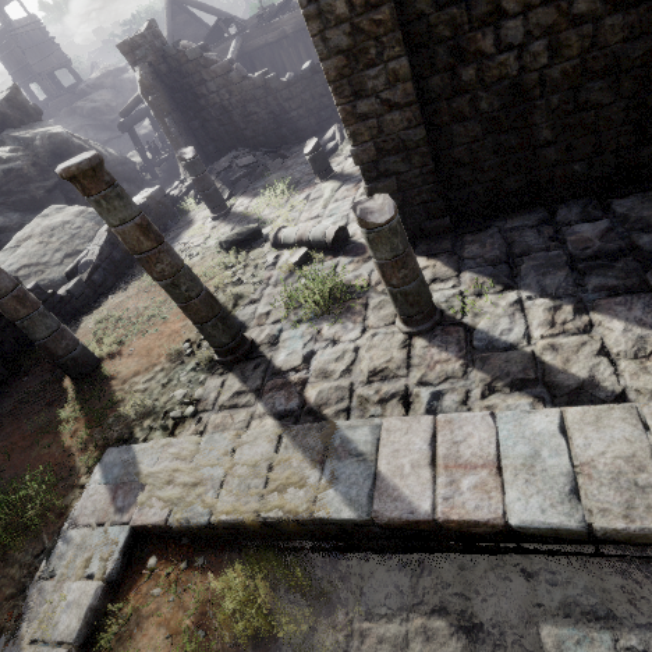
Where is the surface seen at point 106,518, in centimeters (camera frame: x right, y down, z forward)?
(-293, 257, 624)

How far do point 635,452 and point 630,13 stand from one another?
6.01 m

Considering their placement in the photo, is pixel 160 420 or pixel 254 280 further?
pixel 254 280

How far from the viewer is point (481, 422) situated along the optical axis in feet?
16.1

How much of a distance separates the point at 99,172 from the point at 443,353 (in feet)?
17.4

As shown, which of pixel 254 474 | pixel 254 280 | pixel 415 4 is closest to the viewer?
pixel 254 474

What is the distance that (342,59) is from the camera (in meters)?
6.69

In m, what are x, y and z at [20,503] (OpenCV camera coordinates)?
(-4.38, 2.54, 6.74)

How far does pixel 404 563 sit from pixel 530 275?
454cm

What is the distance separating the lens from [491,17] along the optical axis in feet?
20.4

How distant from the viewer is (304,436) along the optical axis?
5.80 m

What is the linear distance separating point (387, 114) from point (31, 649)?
8550 mm

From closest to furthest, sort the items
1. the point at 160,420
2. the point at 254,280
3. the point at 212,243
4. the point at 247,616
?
1. the point at 247,616
2. the point at 160,420
3. the point at 254,280
4. the point at 212,243

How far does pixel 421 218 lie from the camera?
27.7ft

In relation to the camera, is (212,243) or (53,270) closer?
(212,243)

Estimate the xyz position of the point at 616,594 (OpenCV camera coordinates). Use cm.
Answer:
(254, 234, 387)

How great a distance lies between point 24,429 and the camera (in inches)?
330

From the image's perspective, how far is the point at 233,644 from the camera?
491 centimetres

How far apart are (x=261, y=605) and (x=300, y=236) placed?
7332mm

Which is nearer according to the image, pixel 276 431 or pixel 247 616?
pixel 247 616

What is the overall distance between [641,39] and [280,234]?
25.1ft

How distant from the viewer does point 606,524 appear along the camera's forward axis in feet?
12.3

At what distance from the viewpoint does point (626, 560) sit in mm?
3997
